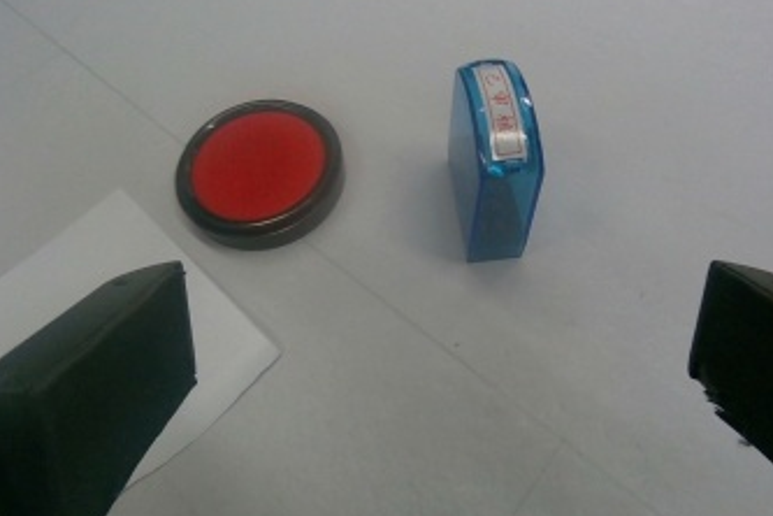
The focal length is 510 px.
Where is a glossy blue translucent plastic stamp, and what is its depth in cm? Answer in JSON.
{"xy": [495, 147], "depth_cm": 14.8}
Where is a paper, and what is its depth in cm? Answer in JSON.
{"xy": [112, 242], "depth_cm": 20.8}
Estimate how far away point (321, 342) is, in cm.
18.2
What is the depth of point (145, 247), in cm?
20.6
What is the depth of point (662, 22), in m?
0.244
